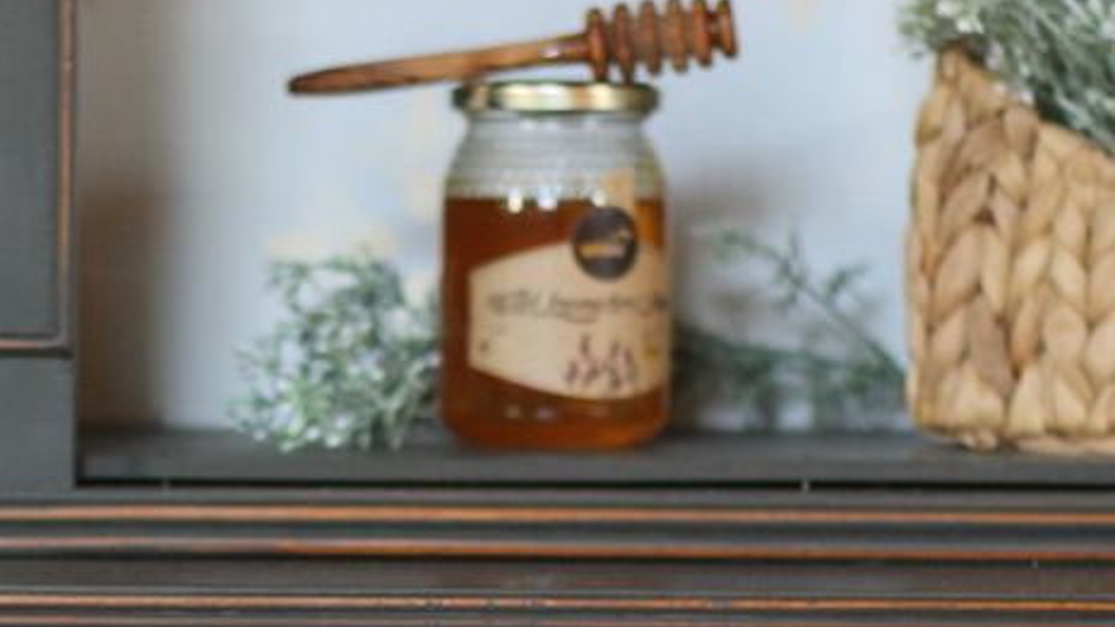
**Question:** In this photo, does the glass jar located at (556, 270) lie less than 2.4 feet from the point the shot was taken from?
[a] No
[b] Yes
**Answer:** [a] No

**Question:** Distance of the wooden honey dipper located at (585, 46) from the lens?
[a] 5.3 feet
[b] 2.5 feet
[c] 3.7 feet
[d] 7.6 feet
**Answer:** [a] 5.3 feet

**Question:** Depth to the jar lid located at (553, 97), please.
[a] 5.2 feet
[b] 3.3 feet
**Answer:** [a] 5.2 feet

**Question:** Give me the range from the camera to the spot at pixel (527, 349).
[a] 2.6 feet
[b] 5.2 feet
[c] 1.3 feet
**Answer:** [b] 5.2 feet

